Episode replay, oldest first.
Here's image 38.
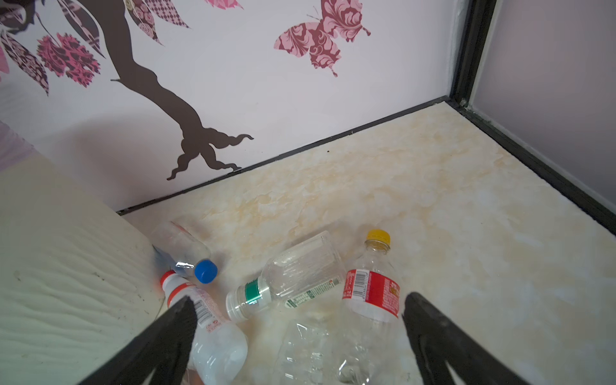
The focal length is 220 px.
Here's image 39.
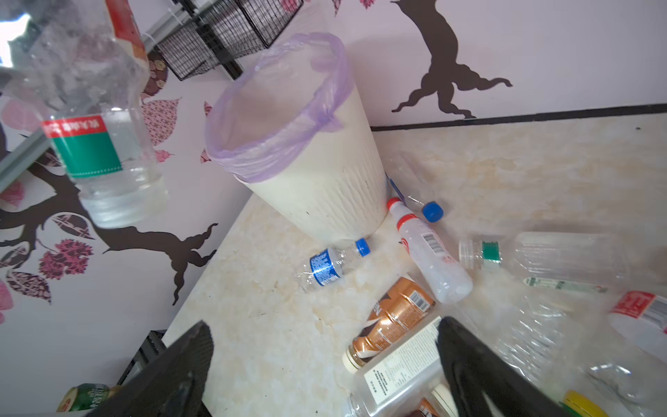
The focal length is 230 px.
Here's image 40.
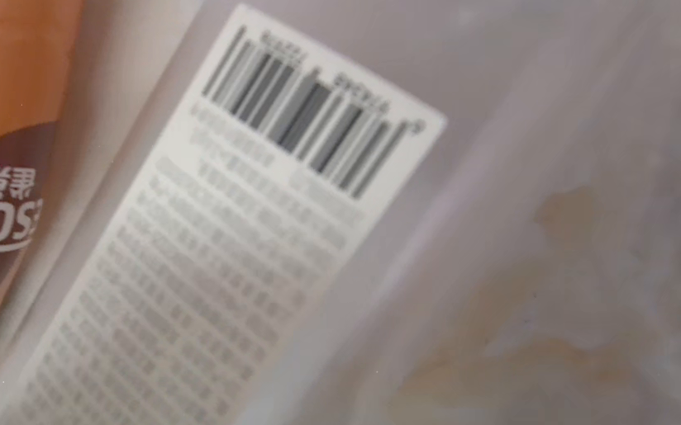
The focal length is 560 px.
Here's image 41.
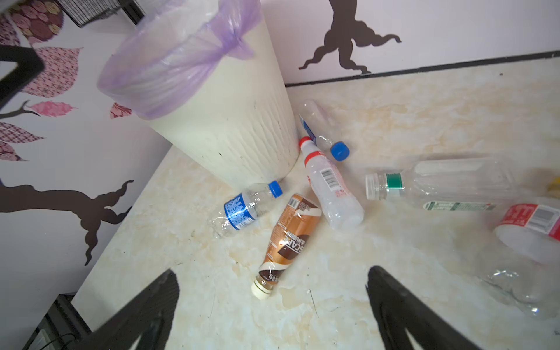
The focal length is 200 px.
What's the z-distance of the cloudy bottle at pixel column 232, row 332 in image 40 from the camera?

7.7 cm

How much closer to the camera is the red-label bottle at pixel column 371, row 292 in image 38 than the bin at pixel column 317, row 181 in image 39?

11.5 cm

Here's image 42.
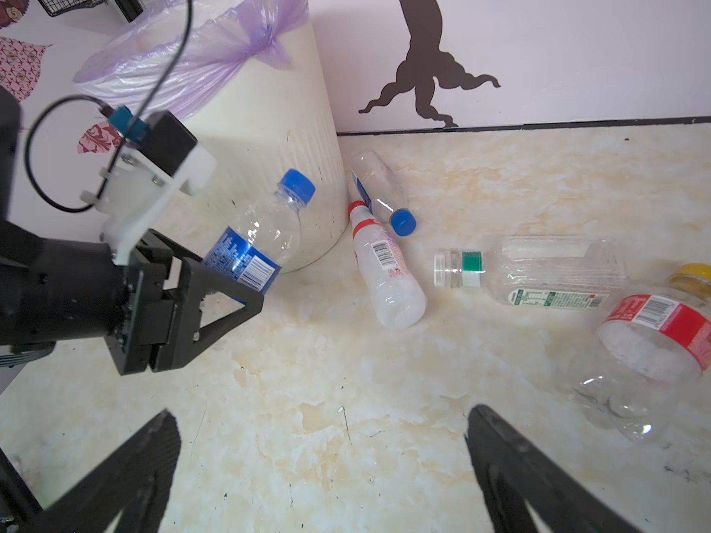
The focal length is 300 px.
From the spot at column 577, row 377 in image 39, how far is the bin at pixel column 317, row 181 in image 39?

37.1 cm

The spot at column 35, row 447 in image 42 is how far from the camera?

38.3 cm

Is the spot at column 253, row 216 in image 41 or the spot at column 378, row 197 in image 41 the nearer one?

the spot at column 378, row 197 in image 41

